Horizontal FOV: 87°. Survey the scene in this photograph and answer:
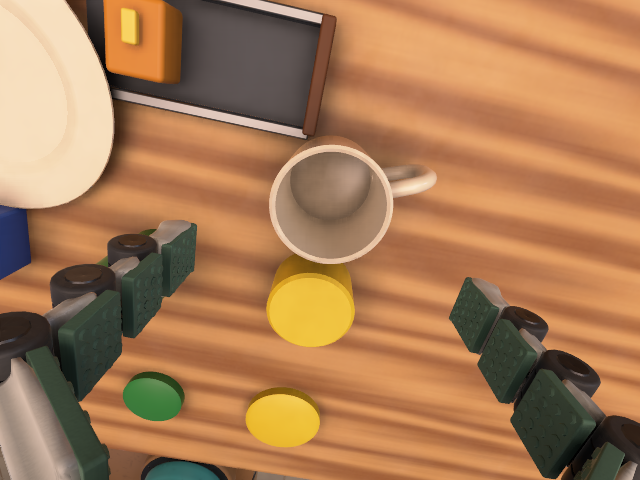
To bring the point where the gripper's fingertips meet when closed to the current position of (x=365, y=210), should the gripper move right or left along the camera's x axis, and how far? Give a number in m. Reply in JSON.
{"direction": "right", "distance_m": 0.033}

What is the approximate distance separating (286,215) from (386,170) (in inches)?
3.41

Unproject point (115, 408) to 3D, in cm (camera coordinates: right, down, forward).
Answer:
(-24.4, 20.1, 40.5)

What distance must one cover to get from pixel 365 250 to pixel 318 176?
8.9cm

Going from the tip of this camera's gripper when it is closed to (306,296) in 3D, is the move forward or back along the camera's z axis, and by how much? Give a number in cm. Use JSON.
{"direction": "forward", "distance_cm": 13.3}

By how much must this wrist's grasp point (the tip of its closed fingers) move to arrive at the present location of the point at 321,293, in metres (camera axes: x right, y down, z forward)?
(-0.003, 0.030, 0.132)

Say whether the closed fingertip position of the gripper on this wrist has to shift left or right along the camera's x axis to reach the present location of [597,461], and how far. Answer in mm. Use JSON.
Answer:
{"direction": "right", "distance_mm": 55}

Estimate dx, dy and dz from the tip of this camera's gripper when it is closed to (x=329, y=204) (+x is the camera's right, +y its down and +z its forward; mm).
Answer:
(4, -45, 146)

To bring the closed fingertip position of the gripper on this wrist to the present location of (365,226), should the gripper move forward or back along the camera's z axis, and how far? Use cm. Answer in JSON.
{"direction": "forward", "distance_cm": 10.6}

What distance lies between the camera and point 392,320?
0.347 metres

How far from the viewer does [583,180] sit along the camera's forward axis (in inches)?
11.34

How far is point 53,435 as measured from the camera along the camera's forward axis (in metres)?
0.055

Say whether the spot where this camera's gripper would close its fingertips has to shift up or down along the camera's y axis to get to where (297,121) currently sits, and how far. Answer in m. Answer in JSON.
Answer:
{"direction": "up", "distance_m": 0.110}

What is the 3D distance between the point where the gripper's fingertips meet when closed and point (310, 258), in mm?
84

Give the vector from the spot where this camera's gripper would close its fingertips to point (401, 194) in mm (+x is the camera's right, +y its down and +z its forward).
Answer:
(50, -44, 75)

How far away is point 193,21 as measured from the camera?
250mm

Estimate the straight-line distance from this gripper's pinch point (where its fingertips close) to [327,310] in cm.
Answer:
14.6

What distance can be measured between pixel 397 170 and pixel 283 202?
0.092 meters

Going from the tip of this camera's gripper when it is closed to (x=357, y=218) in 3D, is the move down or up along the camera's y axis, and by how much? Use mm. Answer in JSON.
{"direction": "up", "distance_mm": 32}

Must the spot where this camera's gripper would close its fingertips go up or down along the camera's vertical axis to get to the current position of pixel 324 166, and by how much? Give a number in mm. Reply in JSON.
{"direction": "up", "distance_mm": 75}
